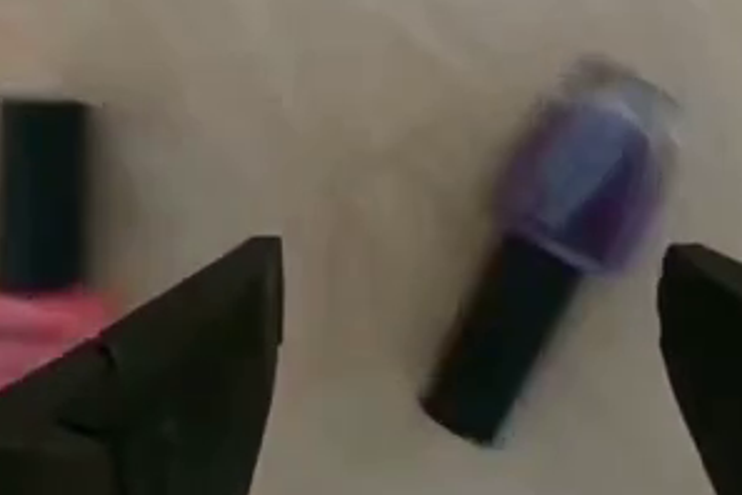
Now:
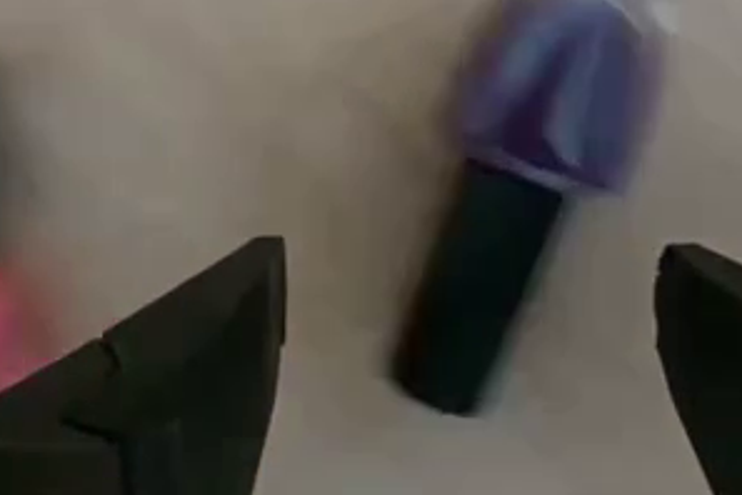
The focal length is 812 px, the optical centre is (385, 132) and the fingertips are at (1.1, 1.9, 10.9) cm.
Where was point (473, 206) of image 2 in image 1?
[505, 272]
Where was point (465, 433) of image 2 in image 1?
[484, 462]
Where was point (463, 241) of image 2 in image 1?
[500, 302]
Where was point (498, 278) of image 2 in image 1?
[520, 333]
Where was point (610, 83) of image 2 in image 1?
[627, 183]
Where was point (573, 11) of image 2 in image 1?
[600, 121]
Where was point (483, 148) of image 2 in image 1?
[519, 226]
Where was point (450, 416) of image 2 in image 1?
[473, 446]
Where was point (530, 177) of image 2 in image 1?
[555, 254]
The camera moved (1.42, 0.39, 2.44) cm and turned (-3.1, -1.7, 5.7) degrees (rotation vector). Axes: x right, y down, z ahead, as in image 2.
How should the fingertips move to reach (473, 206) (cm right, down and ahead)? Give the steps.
In image 1: (505, 272)
Lens distortion: small
Without the rotation = (505, 272) rotated by (3.1, 1.7, -5.7) degrees = (540, 214)
Shift in x = 540 − 473 = 67 px
Pixels from centre = 540 − 385 = 155 px
Depth = (focal length × move right − pixels from centre × move ahead) ÷ shift = (812 × 1.42 − 155 × 2.44) ÷ 67 = (1153.04 − 378.2) ÷ 67 = 774.84 ÷ 67 = 11.6 cm
Right of the camera = (x − centre x) × depth ÷ focal length = (473 − 385) × 11.6 ÷ 812 = 1.3 cm
Down from the camera = (y − centre y) × depth ÷ focal length = (206 − 132) × 11.6 ÷ 812 = 1.1 cm
From the fingertips = (right, down, depth) − fingertips = (1.3, 1.1, 11.6) − (1.1, 1.9, 10.9) = (0.2, -0.8, 0.7) cm
Is that point where the fingertips would close? maybe
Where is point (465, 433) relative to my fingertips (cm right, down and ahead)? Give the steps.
In image 1: (484, 462)
Lens distortion: small
Without the rotation = (484, 462) rotated by (3.1, 1.7, -5.7) degrees = (536, 401)
Shift in x = 536 − 465 = 71 px
Pixels from centre = 536 − 385 = 151 px
Depth = (focal length × move right − pixels from centre × move ahead) ÷ shift = (812 × 1.42 − 151 × 2.44) ÷ 71 = (1153.04 − 368.44) ÷ 71 = 784.6 ÷ 71 = 11.1 cm
Right of the camera = (x − centre x) × depth ÷ focal length = (465 − 385) × 11.1 ÷ 812 = 1.1 cm
Down from the camera = (y − centre y) × depth ÷ focal length = (433 − 132) × 11.1 ÷ 812 = 4.1 cm
From the fingertips = (right, down, depth) − fingertips = (1.1, 4.1, 11.1) − (1.1, 1.9, 10.9) = (0.0, 2.2, 0.2) cm
Is that point where the fingertips would close? no
